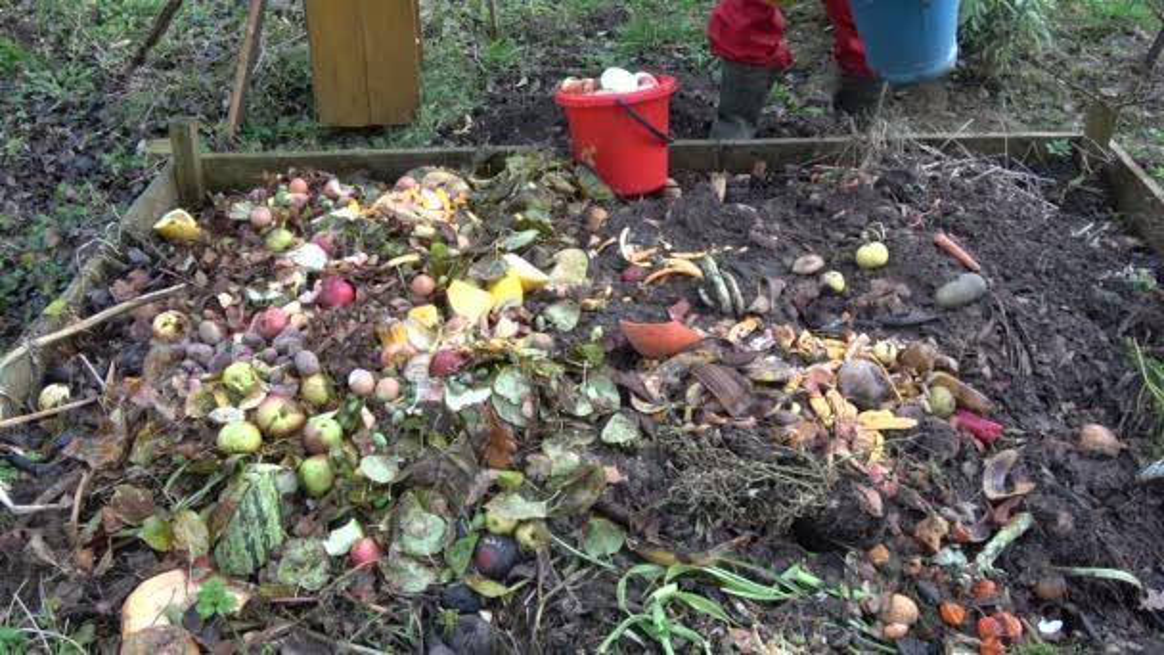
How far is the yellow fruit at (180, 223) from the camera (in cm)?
312.5
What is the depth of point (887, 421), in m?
2.328
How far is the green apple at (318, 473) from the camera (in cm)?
220.5
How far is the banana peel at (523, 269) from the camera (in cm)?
276.0
